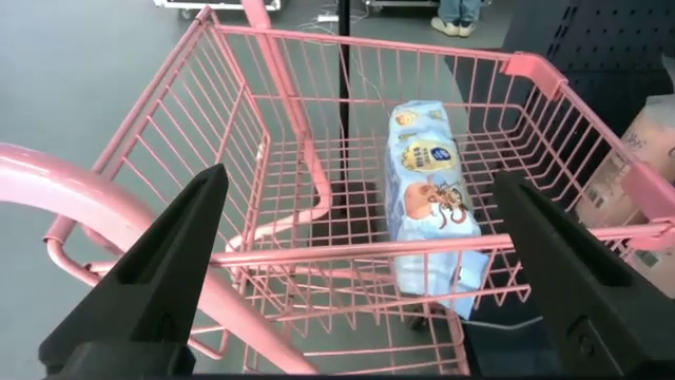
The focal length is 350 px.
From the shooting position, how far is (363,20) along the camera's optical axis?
218.8cm

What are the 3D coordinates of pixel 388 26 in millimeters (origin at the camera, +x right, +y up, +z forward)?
(344, 1069, 2150)

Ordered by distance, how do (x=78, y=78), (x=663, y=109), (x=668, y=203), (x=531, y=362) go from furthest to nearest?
(x=78, y=78), (x=531, y=362), (x=663, y=109), (x=668, y=203)

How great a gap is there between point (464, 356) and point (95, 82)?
204.6 cm

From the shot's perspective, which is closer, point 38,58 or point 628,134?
point 628,134

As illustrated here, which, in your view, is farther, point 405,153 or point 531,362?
point 531,362

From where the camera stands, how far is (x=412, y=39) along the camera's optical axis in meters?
2.073

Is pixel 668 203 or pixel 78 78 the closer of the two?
pixel 668 203

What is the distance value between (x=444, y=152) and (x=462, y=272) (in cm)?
12.6

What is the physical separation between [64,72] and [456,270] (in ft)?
7.487

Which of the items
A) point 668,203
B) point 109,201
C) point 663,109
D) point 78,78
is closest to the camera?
point 109,201

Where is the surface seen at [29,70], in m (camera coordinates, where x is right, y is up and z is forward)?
(-1.602, 0.679, 1.830)

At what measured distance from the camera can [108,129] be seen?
1541mm

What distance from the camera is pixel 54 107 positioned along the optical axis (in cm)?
163.6

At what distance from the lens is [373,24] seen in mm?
2161

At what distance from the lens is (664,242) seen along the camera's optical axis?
270 millimetres

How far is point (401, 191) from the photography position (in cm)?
34.3

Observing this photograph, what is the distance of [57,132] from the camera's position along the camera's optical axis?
60.03 inches

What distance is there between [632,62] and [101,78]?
2.141 m

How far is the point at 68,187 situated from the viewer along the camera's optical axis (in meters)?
0.151

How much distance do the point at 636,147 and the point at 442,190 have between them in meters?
0.316

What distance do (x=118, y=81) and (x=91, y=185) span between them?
200.5 centimetres

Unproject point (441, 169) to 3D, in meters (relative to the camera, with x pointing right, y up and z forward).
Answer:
(0.107, 0.029, 0.343)
